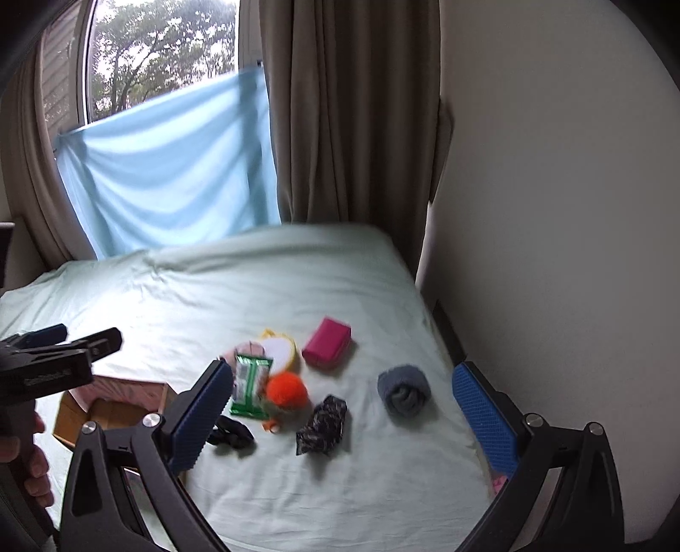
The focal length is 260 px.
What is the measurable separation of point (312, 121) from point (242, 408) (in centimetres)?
74.1

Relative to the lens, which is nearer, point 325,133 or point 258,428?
point 258,428

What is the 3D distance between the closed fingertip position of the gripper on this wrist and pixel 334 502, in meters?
0.33

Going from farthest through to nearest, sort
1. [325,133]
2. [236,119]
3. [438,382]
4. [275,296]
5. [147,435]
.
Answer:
[236,119] → [325,133] → [275,296] → [438,382] → [147,435]

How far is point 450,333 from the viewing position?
0.78m

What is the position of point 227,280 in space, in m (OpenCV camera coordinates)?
(-0.309, -0.026, 0.686)

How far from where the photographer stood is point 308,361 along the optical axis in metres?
0.49

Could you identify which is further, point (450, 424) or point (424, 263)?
point (424, 263)

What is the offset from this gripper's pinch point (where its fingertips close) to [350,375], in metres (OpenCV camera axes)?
(0.021, 0.124, 0.344)

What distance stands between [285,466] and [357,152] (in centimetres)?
85.9

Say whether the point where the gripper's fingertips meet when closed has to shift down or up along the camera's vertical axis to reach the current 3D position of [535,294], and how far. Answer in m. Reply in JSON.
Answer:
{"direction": "up", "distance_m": 0.026}

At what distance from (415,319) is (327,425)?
0.31 m

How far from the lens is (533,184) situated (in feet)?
1.22

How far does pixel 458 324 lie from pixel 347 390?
0.45 m

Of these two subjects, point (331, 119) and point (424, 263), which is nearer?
point (331, 119)

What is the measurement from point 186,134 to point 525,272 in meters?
1.19

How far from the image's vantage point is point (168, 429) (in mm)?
63

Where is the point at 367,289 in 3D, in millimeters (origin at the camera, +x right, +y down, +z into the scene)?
(71, 0, 642)

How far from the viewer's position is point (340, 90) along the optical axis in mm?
629

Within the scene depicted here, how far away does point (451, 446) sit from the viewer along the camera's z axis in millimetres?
346

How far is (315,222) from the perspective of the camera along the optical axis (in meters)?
0.87

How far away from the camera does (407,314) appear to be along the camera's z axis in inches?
22.80

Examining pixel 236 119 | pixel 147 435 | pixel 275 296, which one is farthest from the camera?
pixel 236 119

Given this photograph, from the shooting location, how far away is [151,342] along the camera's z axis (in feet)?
1.72

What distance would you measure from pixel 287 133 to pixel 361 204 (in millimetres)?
363

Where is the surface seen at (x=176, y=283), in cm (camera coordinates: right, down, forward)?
(-48.7, -1.9, 68.1)

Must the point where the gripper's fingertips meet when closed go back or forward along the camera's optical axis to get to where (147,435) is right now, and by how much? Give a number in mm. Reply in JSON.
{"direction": "back", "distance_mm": 72}
